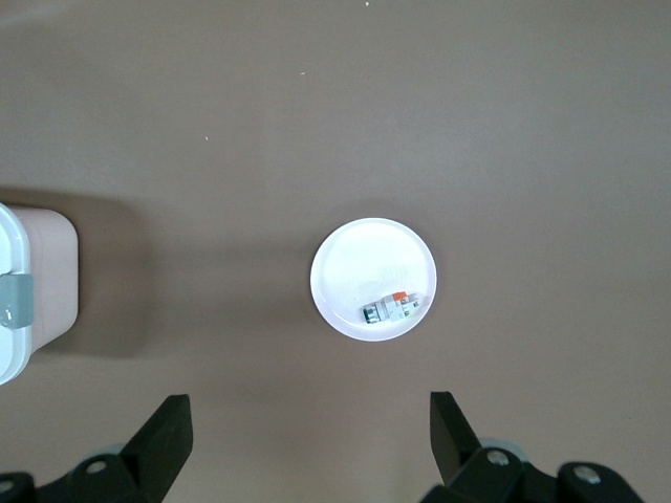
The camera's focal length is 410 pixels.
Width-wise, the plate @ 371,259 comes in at 19 cm.
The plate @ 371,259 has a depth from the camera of 61 cm.
